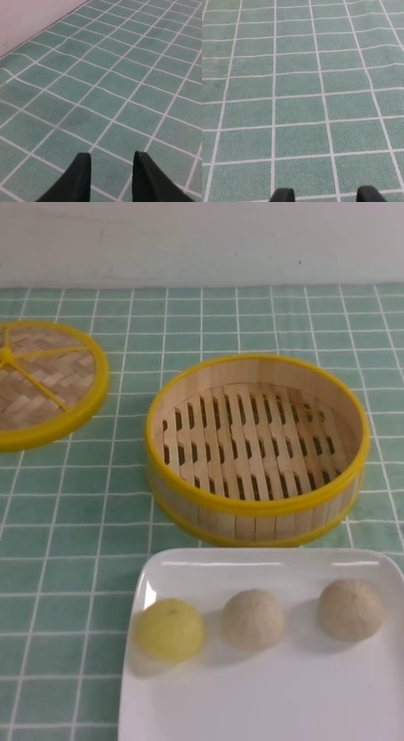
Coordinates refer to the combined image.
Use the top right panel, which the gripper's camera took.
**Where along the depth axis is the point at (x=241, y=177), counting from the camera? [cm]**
27.3 cm

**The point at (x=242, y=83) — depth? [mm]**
367 mm

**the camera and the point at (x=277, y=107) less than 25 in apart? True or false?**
true

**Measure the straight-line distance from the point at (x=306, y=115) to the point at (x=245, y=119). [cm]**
5.6 cm

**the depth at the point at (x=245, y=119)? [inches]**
12.8 in

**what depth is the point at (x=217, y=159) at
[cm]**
29.0 cm

